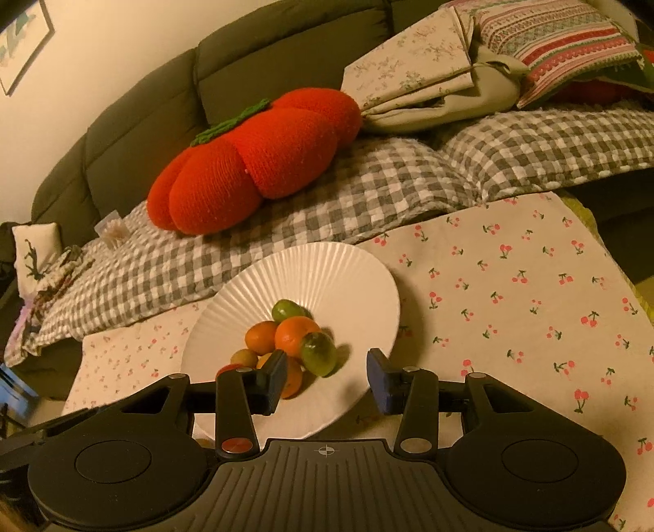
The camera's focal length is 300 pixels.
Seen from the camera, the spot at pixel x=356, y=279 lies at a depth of 27.4 centimeters.
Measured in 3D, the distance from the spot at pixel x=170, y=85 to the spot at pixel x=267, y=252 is 80.5 centimeters.
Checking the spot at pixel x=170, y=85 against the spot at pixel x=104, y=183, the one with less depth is the spot at pixel x=170, y=85.
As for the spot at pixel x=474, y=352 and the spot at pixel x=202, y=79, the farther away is the spot at pixel x=202, y=79.
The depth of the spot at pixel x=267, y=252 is 36.7 centimeters.
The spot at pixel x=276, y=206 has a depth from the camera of 39.4 centimeters.
